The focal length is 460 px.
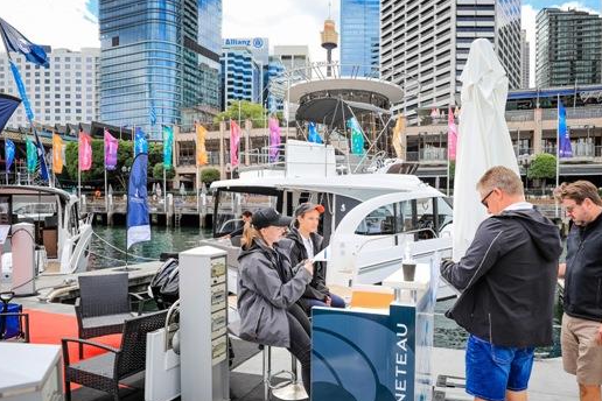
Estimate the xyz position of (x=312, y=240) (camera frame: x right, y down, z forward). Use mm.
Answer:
(189, 630, 7237)

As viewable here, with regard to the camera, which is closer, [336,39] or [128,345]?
[128,345]

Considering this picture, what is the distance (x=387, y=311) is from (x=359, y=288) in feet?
1.88

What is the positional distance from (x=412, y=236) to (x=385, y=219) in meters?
1.05

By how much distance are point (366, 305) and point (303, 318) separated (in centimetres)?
74

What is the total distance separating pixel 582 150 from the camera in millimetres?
50758

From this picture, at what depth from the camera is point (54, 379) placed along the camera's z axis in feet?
5.76

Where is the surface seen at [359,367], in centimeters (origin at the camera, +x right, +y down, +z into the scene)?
(41, 114, 310)

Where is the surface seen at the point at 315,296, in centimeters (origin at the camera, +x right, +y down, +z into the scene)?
(14, 87, 419)

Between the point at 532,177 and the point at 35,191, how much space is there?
4584 cm

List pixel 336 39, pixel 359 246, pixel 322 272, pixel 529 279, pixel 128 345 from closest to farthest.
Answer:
1. pixel 529 279
2. pixel 128 345
3. pixel 322 272
4. pixel 359 246
5. pixel 336 39

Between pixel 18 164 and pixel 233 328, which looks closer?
pixel 233 328

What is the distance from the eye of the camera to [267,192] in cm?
1061

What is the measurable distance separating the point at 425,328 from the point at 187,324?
82.1 inches

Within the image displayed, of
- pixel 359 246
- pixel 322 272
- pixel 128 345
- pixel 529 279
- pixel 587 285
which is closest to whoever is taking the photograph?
pixel 529 279

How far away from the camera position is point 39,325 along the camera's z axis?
24.4 ft

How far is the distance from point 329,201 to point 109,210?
41.1m

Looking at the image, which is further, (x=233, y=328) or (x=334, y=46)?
(x=334, y=46)

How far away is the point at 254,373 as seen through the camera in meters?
5.10

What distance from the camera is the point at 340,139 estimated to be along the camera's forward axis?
1573 centimetres

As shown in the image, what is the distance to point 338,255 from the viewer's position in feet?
31.1

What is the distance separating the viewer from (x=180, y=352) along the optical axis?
14.2ft

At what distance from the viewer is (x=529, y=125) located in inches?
2143
